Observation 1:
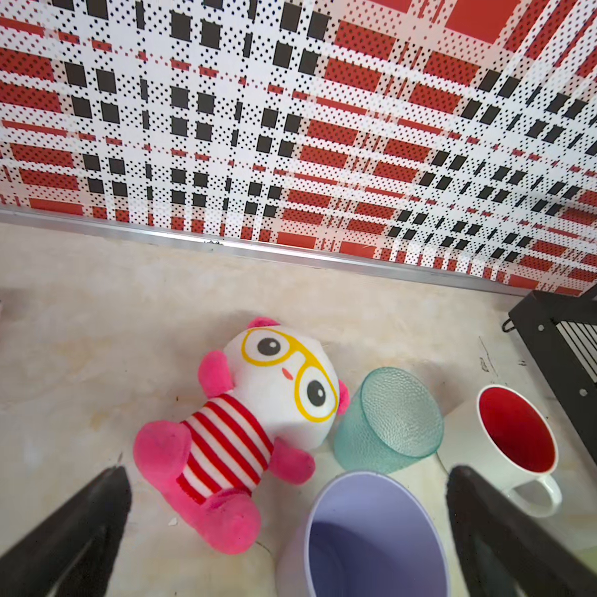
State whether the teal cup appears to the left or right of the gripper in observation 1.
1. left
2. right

2. right

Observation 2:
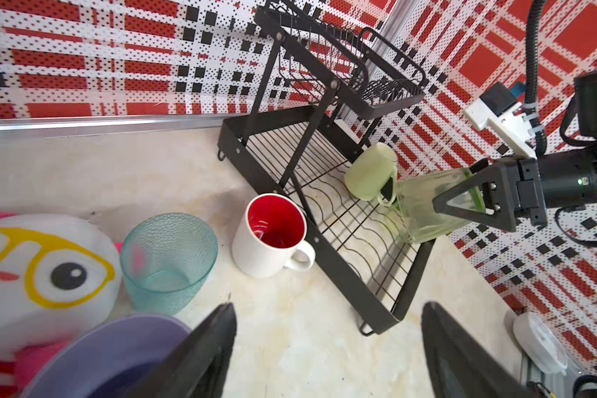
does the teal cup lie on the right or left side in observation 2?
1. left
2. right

1. left

